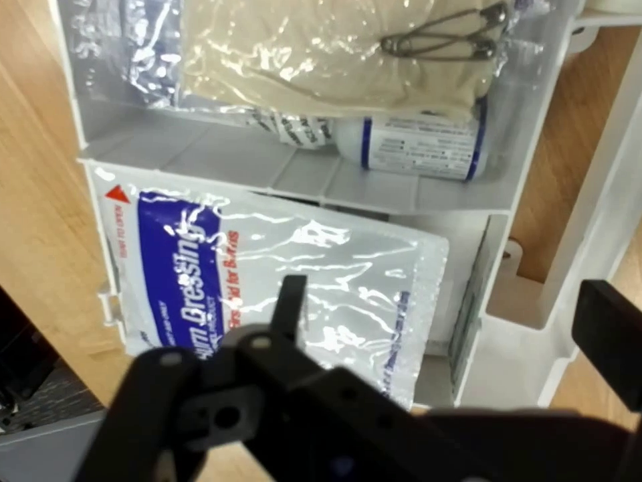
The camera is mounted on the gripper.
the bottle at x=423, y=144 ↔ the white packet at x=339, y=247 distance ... 4.8 centimetres.
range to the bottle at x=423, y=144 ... 16.6 centimetres.
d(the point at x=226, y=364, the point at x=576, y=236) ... 16.2 centimetres.
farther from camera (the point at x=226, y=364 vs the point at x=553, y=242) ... The point at x=553, y=242.
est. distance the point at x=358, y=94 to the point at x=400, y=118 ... 1.6 centimetres.
